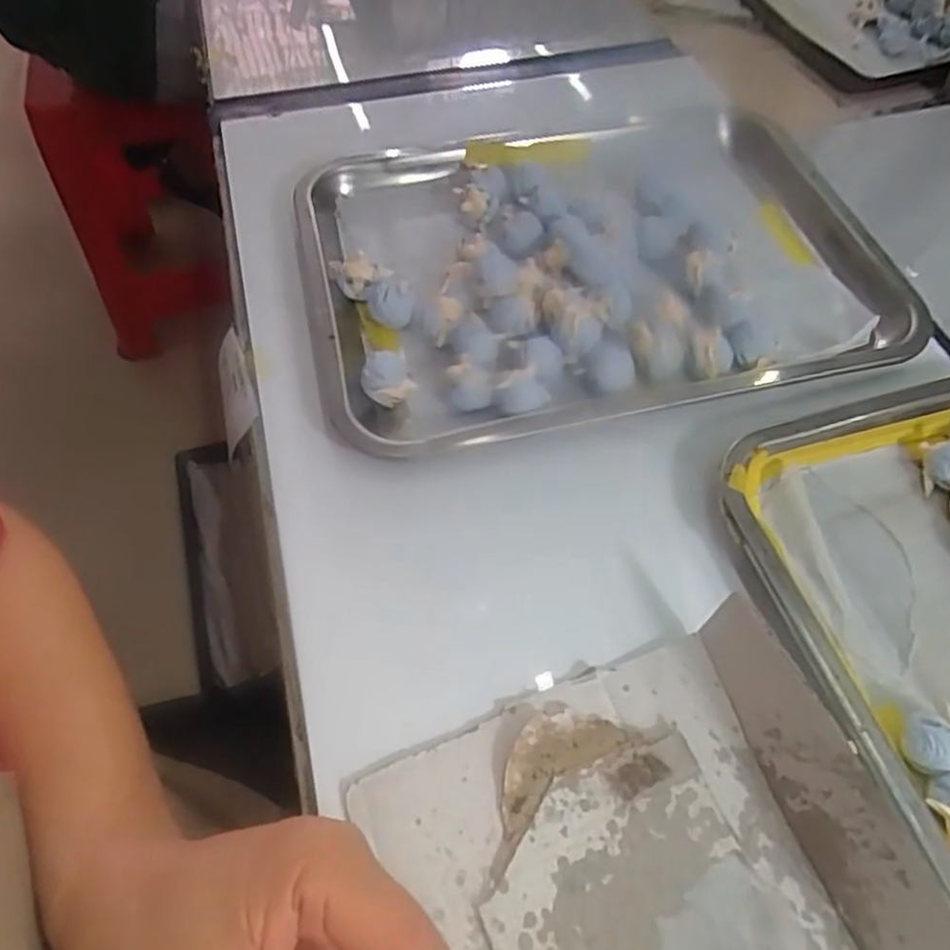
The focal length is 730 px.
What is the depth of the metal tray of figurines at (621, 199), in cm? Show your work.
Opposite edges: (317, 374), (901, 270)
Actual size: about 37.6 cm
Size in pixels = sqrt((901 - 317)^2 + (374 - 270)^2) = 593 px
Distance = focal length * actual size / size in pixels = 730 * 37.6 / 593 = 46.3 cm
